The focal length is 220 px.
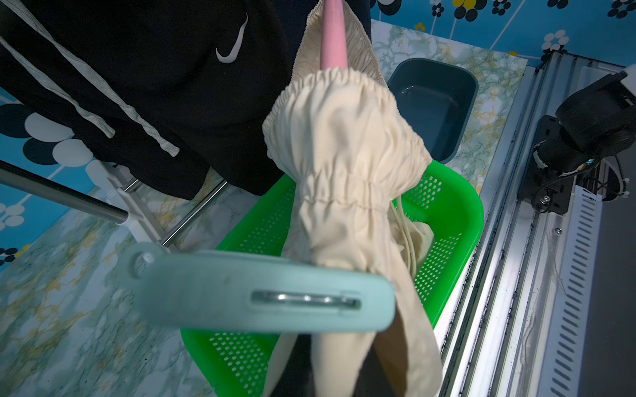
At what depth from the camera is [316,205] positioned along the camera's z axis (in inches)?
2.70

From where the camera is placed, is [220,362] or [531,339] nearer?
[220,362]

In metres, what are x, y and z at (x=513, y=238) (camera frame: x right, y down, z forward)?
(0.309, 0.081, 0.372)

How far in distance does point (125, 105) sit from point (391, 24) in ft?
2.232

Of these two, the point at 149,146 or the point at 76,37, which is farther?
the point at 149,146

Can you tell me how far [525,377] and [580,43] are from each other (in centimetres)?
66.7

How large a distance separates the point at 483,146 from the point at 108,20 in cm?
58.3

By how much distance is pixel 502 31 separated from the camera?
1.877 feet

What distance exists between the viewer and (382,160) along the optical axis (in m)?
0.081

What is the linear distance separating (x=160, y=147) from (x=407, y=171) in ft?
1.433

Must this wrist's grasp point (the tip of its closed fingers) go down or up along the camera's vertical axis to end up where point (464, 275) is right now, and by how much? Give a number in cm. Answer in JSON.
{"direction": "down", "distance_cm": 8.3}

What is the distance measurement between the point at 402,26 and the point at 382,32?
4.14 inches

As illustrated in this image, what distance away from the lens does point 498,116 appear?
18.96 inches

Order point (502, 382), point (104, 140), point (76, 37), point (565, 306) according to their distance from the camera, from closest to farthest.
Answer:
1. point (76, 37)
2. point (502, 382)
3. point (565, 306)
4. point (104, 140)

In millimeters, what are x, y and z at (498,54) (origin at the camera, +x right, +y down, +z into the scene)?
(429, -313, 562)

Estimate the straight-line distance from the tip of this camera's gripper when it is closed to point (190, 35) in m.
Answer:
0.257

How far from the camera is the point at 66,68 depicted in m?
0.254

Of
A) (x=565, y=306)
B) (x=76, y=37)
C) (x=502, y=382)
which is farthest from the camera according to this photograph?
(x=565, y=306)

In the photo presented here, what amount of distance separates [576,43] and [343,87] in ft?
2.502

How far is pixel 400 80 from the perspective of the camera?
1.708 feet

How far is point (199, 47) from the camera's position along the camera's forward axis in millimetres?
225

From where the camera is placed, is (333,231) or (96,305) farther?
(96,305)

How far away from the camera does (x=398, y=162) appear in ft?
0.281

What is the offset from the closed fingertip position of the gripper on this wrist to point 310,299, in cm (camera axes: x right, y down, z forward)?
(-0.4, -2.5, -4.2)

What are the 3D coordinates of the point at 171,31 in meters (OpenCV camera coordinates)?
(-0.147, -0.136, 0.208)

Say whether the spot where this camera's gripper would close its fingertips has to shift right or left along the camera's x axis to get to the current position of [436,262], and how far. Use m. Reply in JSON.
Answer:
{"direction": "right", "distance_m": 0.150}

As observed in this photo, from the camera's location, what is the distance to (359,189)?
72mm
